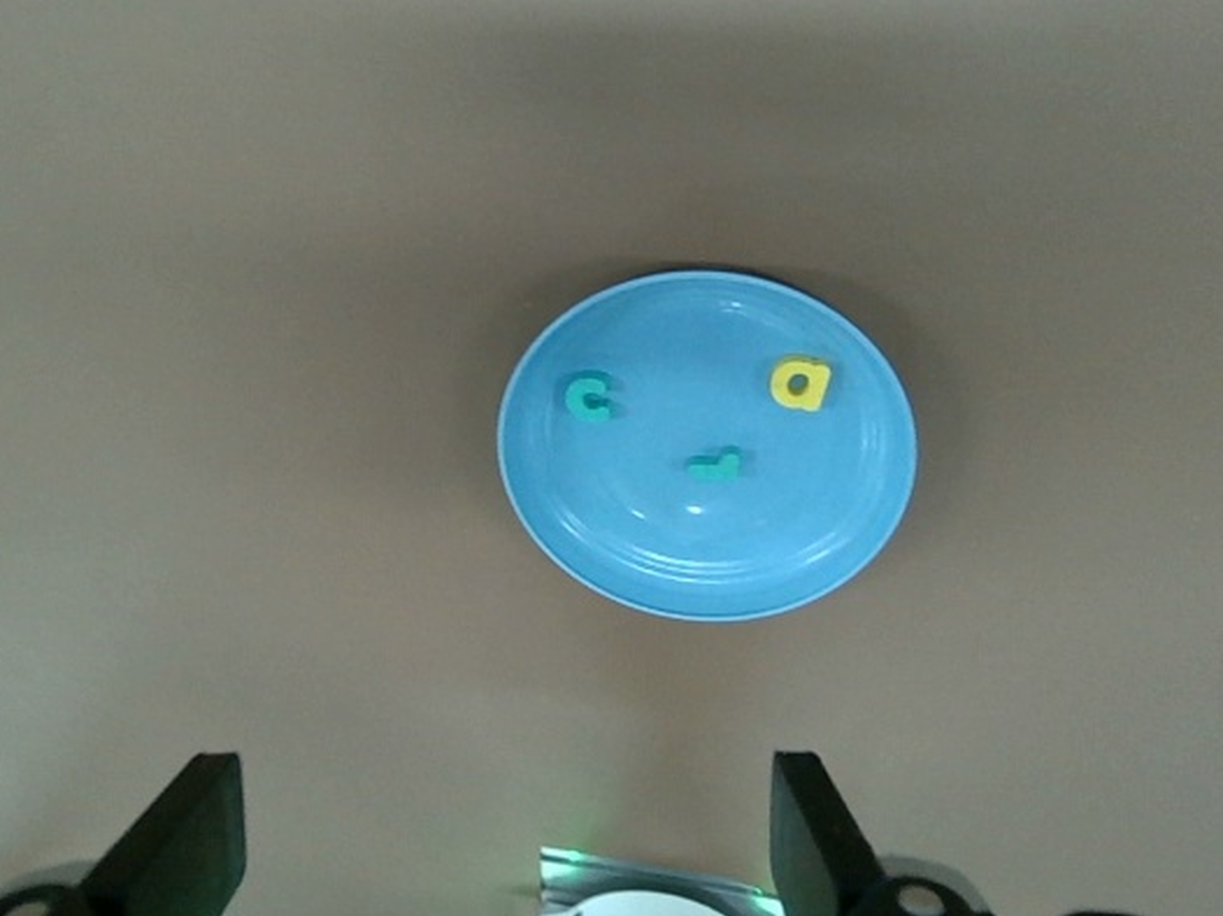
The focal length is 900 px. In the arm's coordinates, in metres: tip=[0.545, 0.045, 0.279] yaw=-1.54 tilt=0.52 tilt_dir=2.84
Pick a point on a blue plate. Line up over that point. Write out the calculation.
Blue plate: at (682, 468)
Going straight down, the gripper lands at: (656, 223)
Offset right in the picture ~ 0.018 m
Offset up in the picture ~ -0.125 m
Picture right, in the arm's axes = (cos(yaw), sin(yaw)) = (cos(-1.54), sin(-1.54)) = (0.031, -1.000)
Picture up, in the arm's axes = (-sin(yaw), cos(yaw)) = (1.000, 0.031)
Move = offset right * picture right + offset up * picture up = 0.018 * (0.031, -1.000) + (-0.125) * (1.000, 0.031) = (-0.124, -0.022) m
New position = tip + move = (0.545, 0.045) + (-0.124, -0.022) = (0.421, 0.023) m
Distance to move = sqrt((-0.124)**2 + (-0.022)**2) = 0.126 m
Lined up before the move (within 0.02 m)? 0.126 >= 0.02, so no
